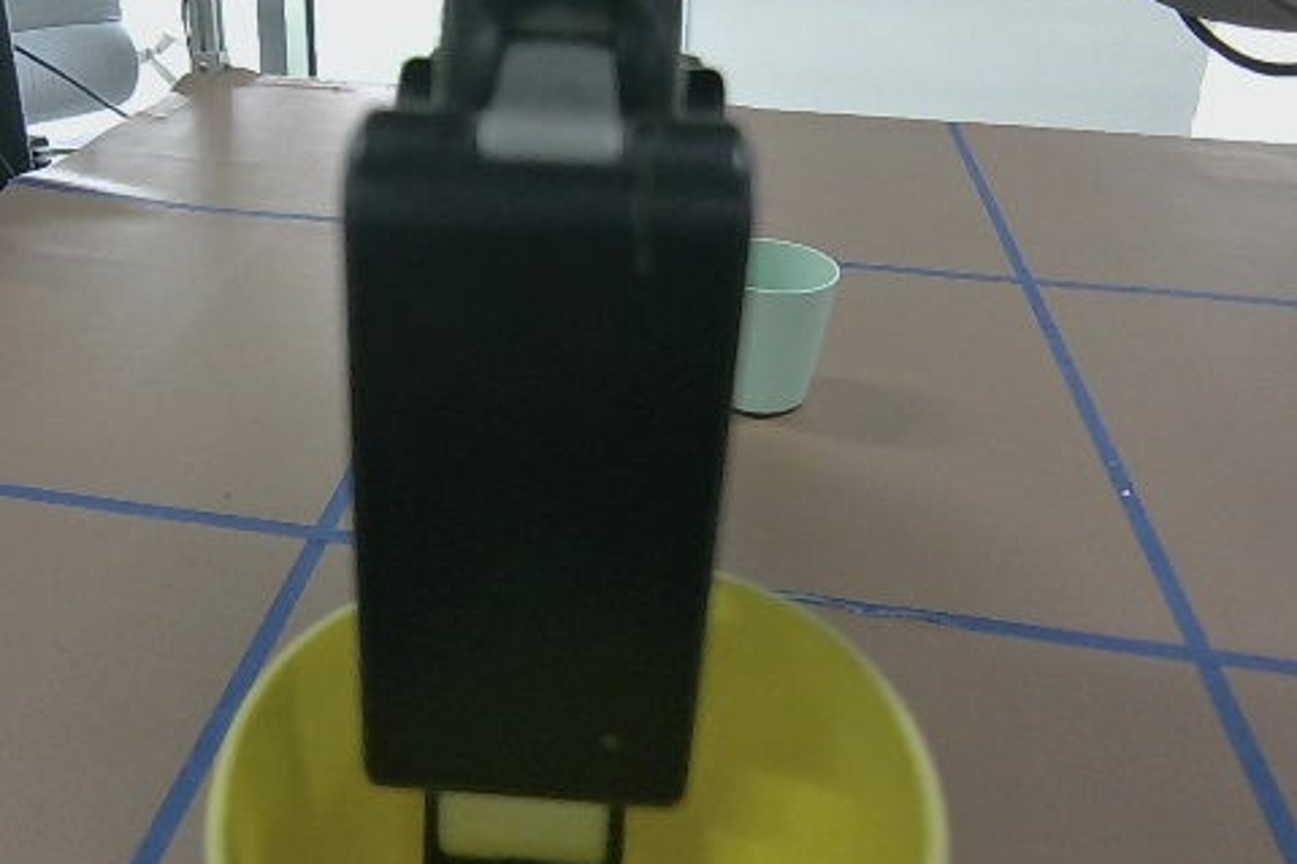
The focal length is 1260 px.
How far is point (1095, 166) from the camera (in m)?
1.142
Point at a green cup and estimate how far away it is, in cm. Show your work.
Location: (792, 277)
Edge pixels: (775, 411), (796, 245)
Span in the image = √((796 - 775)² + (411 - 245)²) = 167 px
True span ≈ 10.0 cm
Distance = focal length · true span / span in the image = 1260 · 10.0 / 167 = 75.4 cm
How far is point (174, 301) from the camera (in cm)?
85.7
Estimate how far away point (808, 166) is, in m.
1.130
